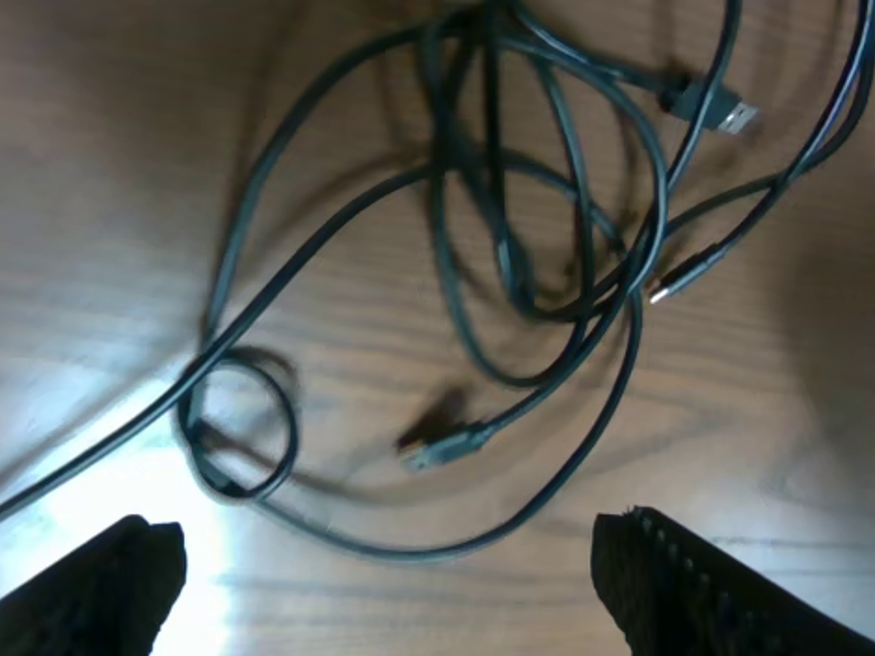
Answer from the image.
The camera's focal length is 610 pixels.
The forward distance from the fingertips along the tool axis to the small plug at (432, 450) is 12 cm.
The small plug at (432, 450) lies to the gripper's right.
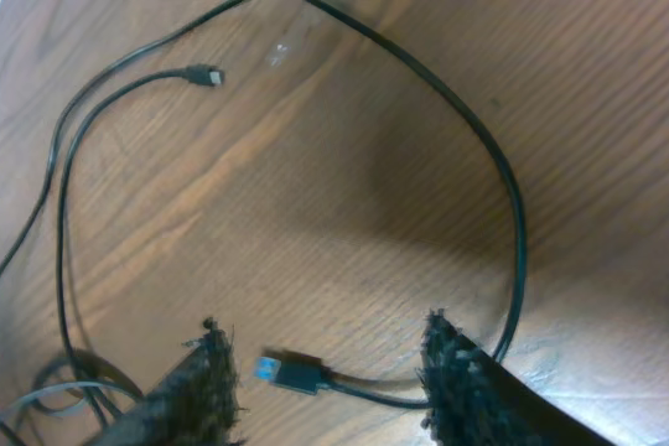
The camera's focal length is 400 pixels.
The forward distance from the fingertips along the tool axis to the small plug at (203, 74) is 22 cm.
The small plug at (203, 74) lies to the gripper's left.
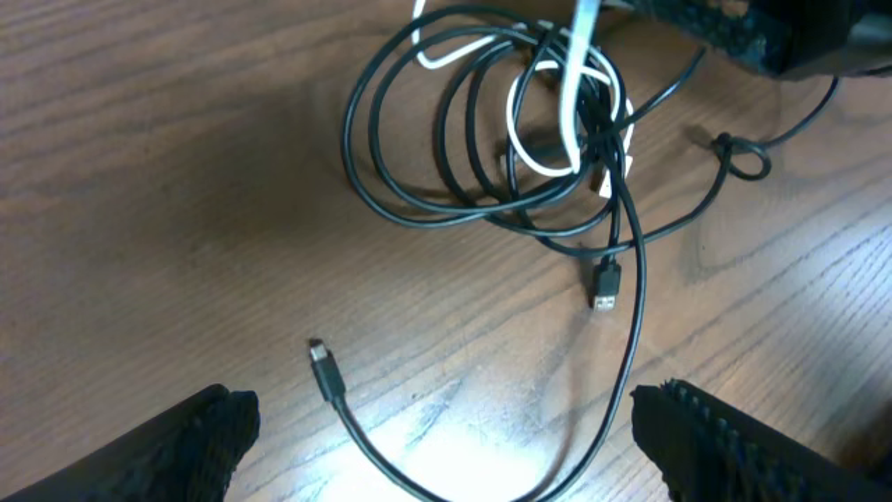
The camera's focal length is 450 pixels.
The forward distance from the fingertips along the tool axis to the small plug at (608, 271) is 16 cm.
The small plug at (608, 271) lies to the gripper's right.
